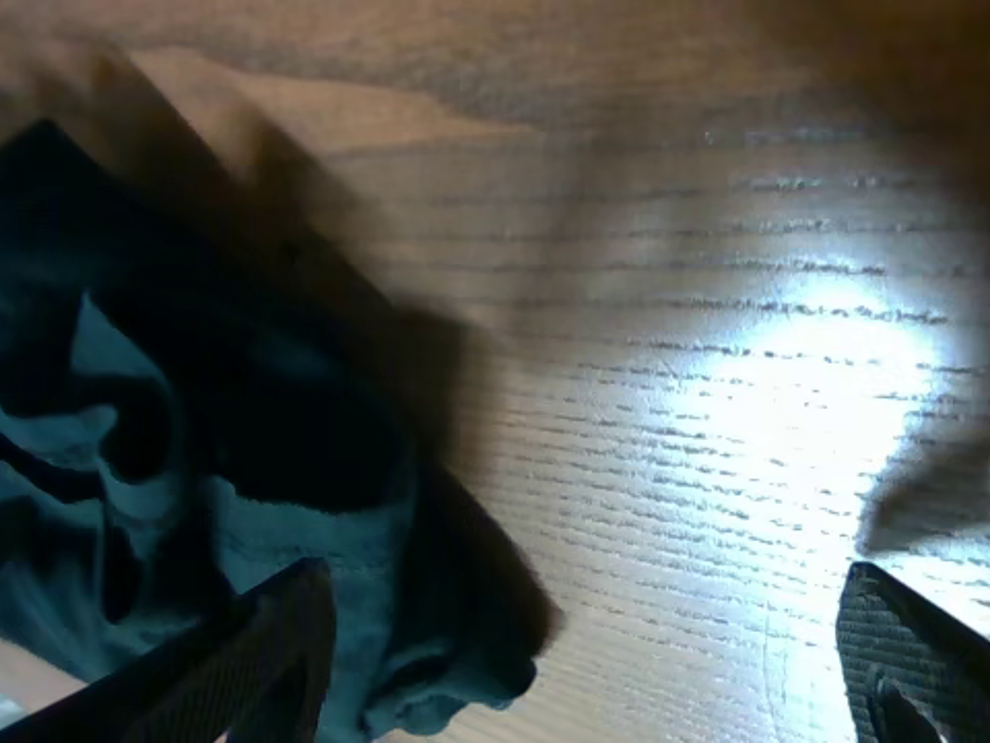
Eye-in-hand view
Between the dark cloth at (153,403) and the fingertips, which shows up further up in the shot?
the dark cloth at (153,403)
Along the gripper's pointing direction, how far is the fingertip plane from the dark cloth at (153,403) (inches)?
1.3 inches
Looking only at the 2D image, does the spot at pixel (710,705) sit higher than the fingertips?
no
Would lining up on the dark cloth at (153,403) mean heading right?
no
